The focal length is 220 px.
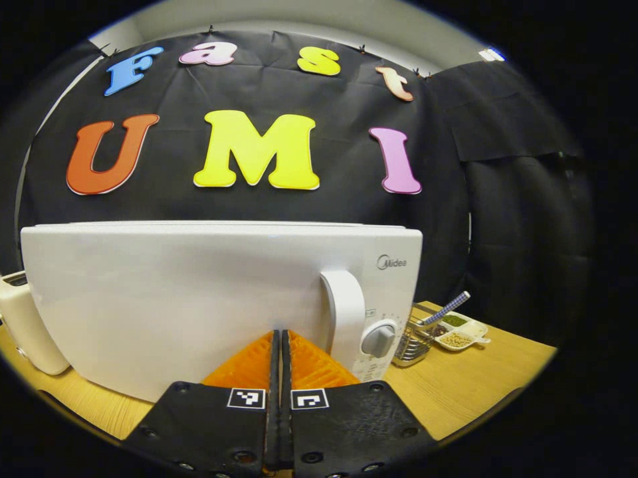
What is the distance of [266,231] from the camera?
13.0 cm

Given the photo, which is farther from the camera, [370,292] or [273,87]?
[273,87]

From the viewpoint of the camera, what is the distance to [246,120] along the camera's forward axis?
0.49 meters

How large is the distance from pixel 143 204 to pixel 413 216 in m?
0.80

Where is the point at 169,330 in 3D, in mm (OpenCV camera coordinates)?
(-104, 75, 111)

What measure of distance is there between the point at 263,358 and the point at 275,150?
1.841 feet

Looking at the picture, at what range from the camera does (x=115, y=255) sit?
9.3 cm

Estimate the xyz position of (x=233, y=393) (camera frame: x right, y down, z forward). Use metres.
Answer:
(-0.031, 0.072, 0.059)

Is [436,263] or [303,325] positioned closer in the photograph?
[303,325]

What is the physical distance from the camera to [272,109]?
1.693ft

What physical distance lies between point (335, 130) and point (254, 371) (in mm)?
694

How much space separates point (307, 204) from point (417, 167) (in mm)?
462

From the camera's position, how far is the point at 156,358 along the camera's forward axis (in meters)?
0.11

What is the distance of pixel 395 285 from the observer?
0.16 metres

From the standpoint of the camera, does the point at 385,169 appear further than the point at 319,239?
Yes

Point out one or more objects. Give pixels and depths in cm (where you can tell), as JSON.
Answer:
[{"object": "white microwave oven", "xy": [196, 292], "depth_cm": 11.7}, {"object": "wooden table", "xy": [462, 385]}]

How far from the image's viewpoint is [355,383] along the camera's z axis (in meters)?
0.08

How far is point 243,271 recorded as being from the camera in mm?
127
